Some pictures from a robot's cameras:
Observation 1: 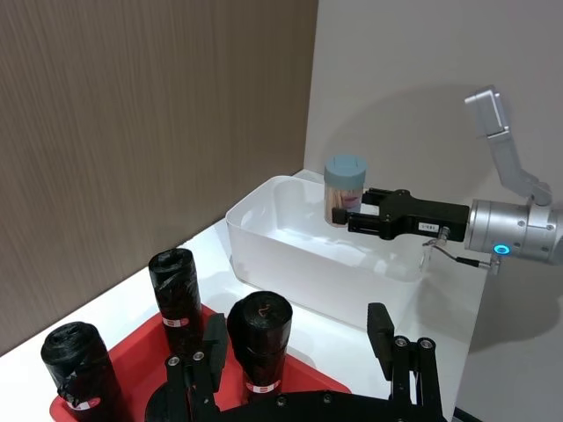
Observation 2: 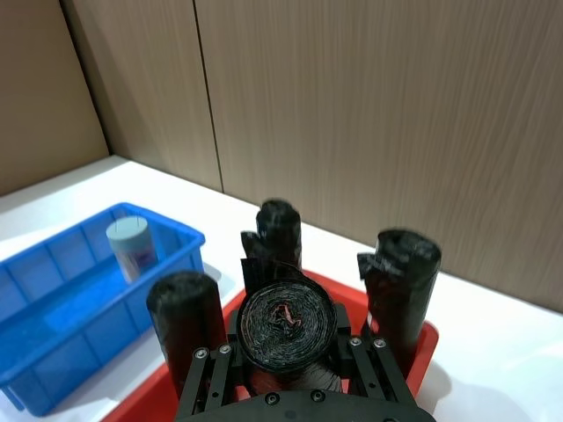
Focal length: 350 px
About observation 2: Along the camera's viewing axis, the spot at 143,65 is 65.5 cm out.
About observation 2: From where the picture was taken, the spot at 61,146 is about 78.4 cm away.
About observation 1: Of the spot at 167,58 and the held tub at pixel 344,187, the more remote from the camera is the spot at 167,58.
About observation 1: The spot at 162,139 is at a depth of 54.2 cm.
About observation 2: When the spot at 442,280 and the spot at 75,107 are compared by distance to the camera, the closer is the spot at 442,280.
